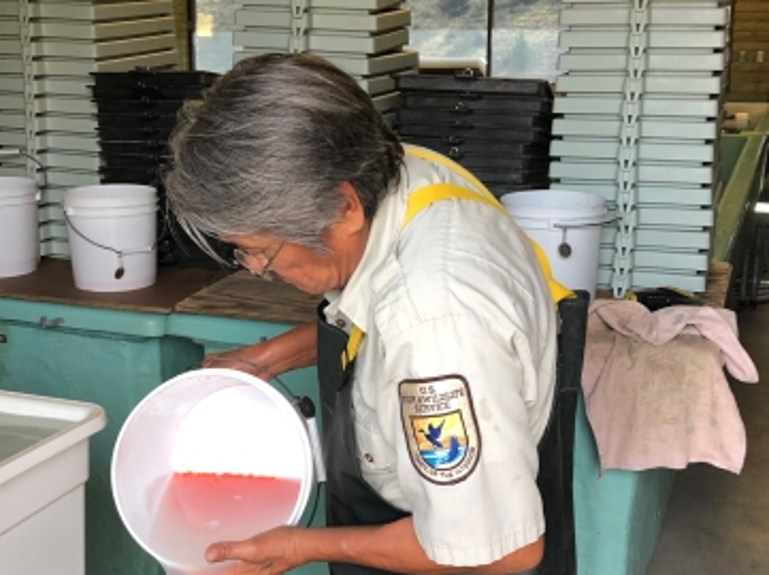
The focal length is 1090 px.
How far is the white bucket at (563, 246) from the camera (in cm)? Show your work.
Edges: (574, 189), (574, 291)
Physical span ≈ 23.4 cm
Span in the image = 291 - 189 = 102 px
Distance from the camera = focal length × physical span / span in the image = 1090 × 23.4 / 102 = 250.1 cm
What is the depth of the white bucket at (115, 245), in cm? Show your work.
Edges: (108, 184), (108, 293)
Physical span ≈ 28.5 cm
Span in the image = 293 - 184 = 109 px
Distance from the camera = focal length × physical span / span in the image = 1090 × 28.5 / 109 = 285.0 cm
